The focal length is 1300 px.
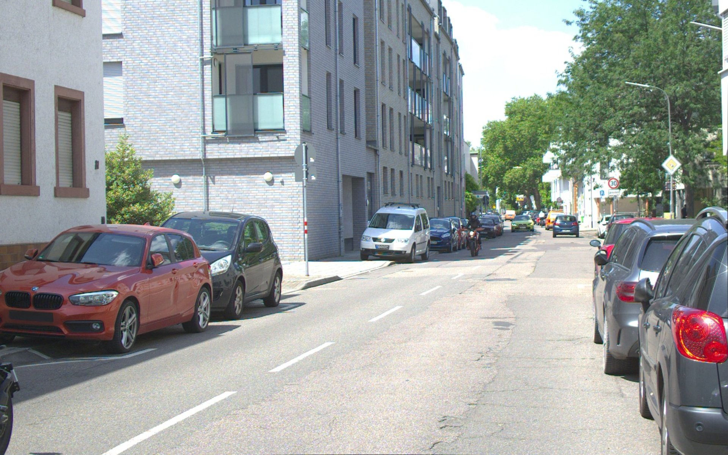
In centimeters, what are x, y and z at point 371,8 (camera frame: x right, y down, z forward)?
(38, -864, 5266)

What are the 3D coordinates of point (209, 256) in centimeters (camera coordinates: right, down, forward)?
(-210, 47, 1792)

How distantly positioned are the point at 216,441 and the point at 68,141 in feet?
47.4

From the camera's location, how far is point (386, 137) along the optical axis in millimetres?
56867

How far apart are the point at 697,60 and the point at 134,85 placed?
144ft

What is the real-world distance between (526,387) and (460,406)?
1577 mm

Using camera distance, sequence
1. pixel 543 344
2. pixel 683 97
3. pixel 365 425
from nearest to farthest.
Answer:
pixel 365 425 → pixel 543 344 → pixel 683 97

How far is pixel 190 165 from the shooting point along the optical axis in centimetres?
4134

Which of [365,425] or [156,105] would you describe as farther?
[156,105]

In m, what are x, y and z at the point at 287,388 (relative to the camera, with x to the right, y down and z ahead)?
(-0.61, 1.37, 10.80)

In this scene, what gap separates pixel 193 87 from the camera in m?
41.1

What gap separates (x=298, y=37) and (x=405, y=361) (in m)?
28.8

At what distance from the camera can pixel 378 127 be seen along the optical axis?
5685cm

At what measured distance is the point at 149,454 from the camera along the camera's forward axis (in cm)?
794

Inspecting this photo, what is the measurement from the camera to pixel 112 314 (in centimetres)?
1469

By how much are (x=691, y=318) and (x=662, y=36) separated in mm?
72441

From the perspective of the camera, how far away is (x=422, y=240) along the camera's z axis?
4243 cm

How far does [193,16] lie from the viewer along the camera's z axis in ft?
135

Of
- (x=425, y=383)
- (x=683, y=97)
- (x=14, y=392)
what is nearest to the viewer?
(x=14, y=392)

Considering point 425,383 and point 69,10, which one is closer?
point 425,383

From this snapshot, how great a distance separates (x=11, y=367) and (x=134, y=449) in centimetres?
95

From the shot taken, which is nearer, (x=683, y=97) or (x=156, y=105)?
(x=156, y=105)

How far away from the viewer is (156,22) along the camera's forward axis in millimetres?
41285
